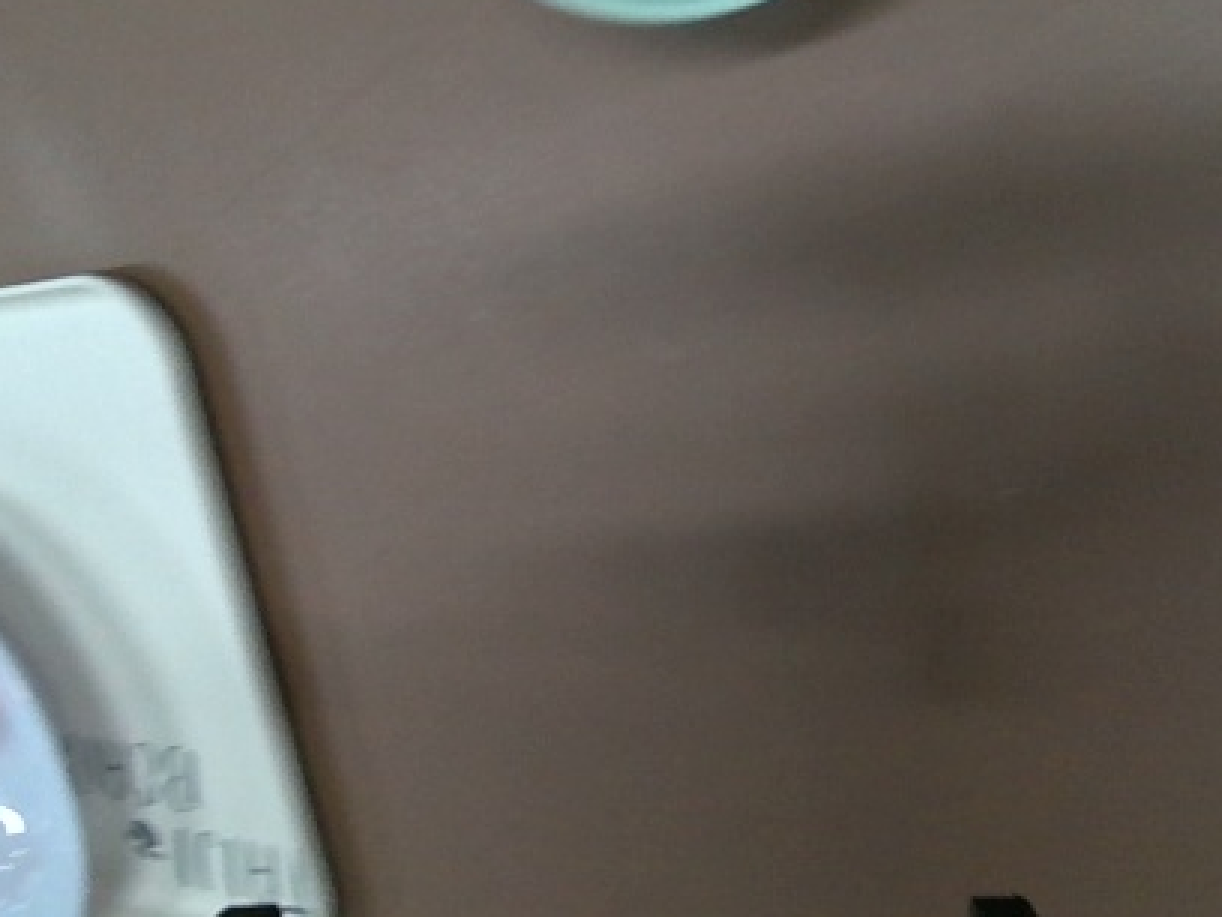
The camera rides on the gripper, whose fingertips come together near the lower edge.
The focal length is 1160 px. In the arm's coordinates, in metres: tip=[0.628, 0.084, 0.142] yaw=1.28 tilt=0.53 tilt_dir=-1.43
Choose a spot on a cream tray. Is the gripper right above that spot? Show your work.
Cream tray: at (106, 522)
Where the gripper would land: (930, 566)
Offset right in the picture ≈ -0.305 m
Offset up in the picture ≈ -0.034 m (measured parallel to the ground, though from here the point appears above the landing spot)
Picture right, in the arm's axes = (cos(yaw), sin(yaw)) = (cos(1.28), sin(1.28)) = (0.287, 0.958)
Picture up, in the arm's axes = (-sin(yaw), cos(yaw)) = (-0.958, 0.287)
Move = offset right × picture right + offset up × picture up = -0.305 × (0.287, 0.958) + (-0.034) × (-0.958, 0.287) = (-0.055, -0.302) m
New position = tip + move = (0.628, 0.084) + (-0.055, -0.302) = (0.573, -0.218) m
Length of the move = √((-0.055)² + (-0.302)²) = 0.307 m
Lined up (within 0.02 m)? 0.307 ≥ 0.02, so no
